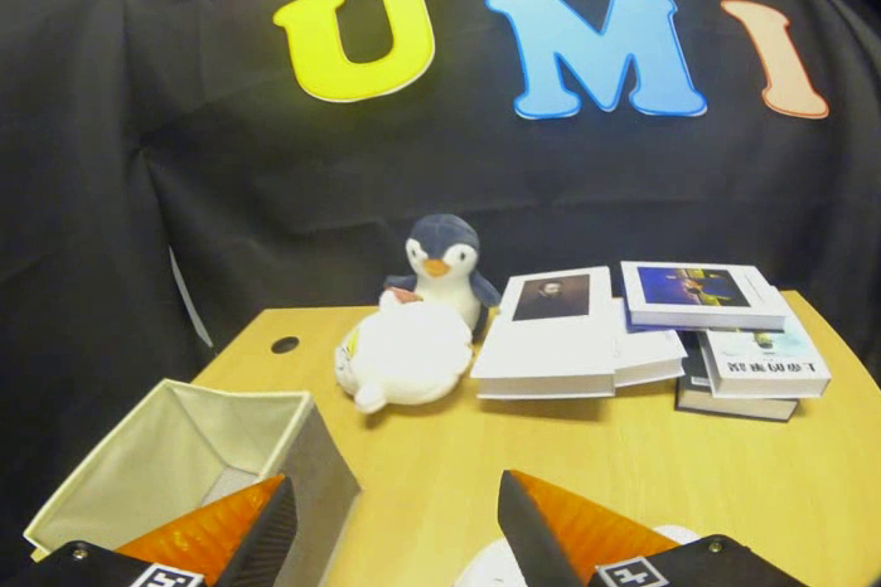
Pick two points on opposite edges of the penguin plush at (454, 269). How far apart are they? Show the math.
True size: about 15.8 cm
Opposite edges: (406, 242), (499, 296)
Size in the image = sqrt((499 - 406)^2 + (296 - 242)^2) = 108 px
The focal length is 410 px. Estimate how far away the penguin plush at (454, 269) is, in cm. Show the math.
Distance = focal length * true size / size in the image = 410 * 15.8 / 108 = 60.0 cm
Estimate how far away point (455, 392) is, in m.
0.534
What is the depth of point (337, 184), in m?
0.775
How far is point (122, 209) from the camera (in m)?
0.851
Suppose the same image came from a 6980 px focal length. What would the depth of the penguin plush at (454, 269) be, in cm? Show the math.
Distance = focal length * true size / size in the image = 6980 * 15.8 / 108 = 1021.1 cm
